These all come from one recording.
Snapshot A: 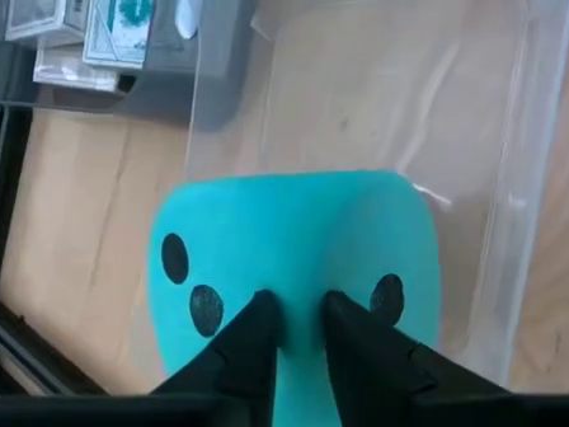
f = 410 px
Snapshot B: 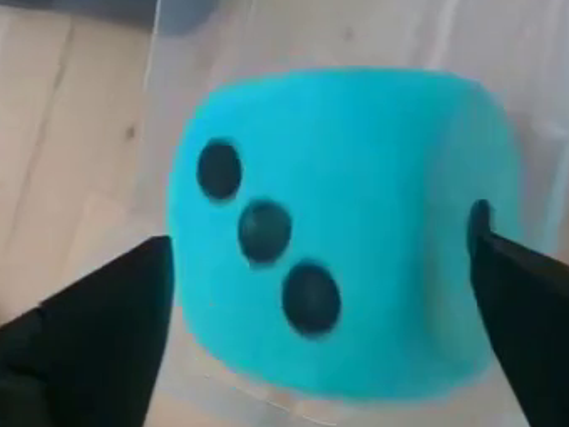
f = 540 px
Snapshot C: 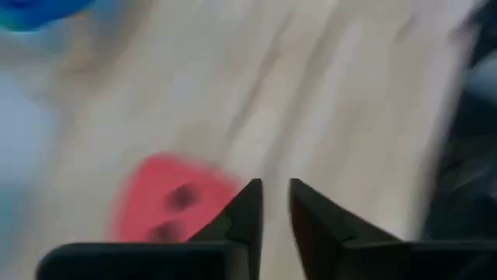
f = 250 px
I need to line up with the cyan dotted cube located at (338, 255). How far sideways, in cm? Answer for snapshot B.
0.6 to the right
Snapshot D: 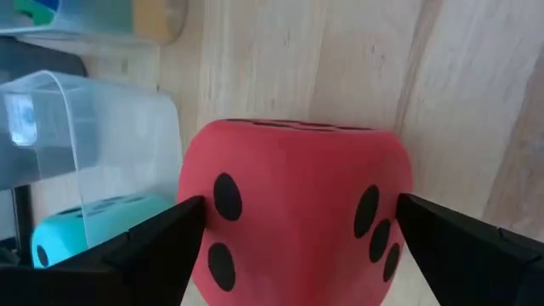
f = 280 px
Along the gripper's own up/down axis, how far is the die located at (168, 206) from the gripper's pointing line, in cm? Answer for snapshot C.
8.8 down
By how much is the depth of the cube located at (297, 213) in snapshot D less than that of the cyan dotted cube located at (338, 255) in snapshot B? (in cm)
4.3
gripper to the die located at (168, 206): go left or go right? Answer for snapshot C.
left
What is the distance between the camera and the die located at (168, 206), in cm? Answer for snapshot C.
24.8
